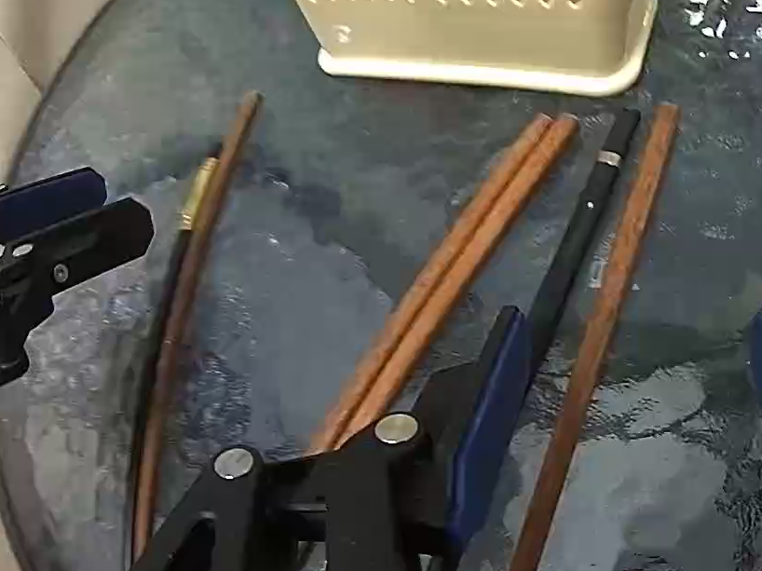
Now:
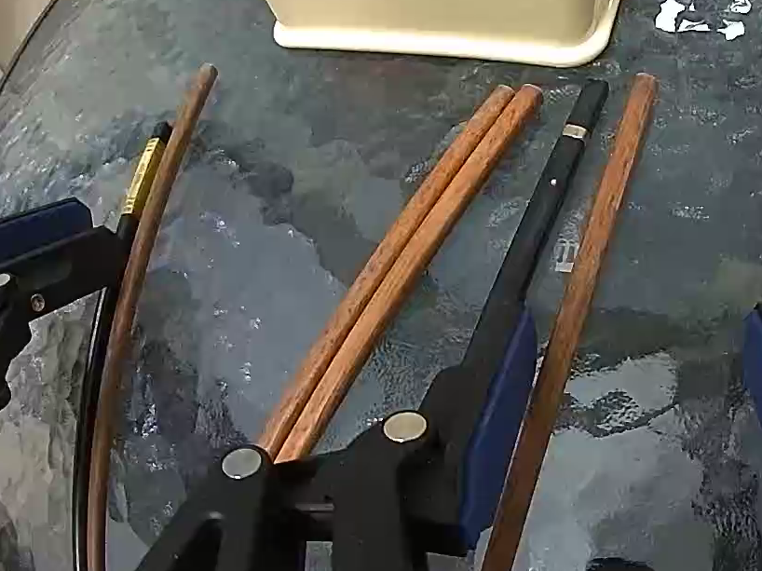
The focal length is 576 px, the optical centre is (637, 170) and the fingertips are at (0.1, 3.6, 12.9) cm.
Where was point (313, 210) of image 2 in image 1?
[362, 231]
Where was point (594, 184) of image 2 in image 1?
[623, 207]
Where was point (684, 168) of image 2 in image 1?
[711, 190]
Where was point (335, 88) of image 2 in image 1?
[381, 115]
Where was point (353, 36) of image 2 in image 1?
[398, 66]
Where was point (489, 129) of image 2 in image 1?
[529, 156]
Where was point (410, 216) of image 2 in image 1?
[456, 237]
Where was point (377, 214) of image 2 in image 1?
[425, 235]
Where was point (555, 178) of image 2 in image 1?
[591, 201]
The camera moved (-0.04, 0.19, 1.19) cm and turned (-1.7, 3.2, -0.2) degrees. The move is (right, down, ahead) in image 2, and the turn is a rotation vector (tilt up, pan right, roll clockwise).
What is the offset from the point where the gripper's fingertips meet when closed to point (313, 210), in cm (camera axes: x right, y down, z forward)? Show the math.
In image 1: (362, 231)
Lens distortion: too large to triangulate
Depth ~ 14.8 cm
Right of the camera ~ -9.4 cm
Down from the camera ~ 1.2 cm
From the fingertips = (right, down, depth) - fingertips = (-9.4, 1.2, 14.8) - (0.1, 3.6, 12.9) = (-9.5, -2.4, 1.9) cm
Between the fingers? no
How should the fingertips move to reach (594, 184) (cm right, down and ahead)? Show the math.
In image 1: (623, 207)
Lens distortion: small
Without the rotation = (623, 207) rotated by (1.7, -3.2, 0.2) degrees = (591, 190)
Parallax in y = 190 - 184 = 6 px, too small to triangulate
Depth ~ 15.5 cm
Right of the camera = (x - centre x) * depth / focal length = (594 - 637) * 15.5 / 576 = -1.2 cm
Down from the camera = (y - centre y) * depth / focal length = (184 - 170) * 15.5 / 576 = 0.4 cm
From the fingertips = (right, down, depth) - fingertips = (-1.2, 0.4, 15.5) - (0.1, 3.6, 12.9) = (-1.3, -3.2, 2.6) cm
Between the fingers? no
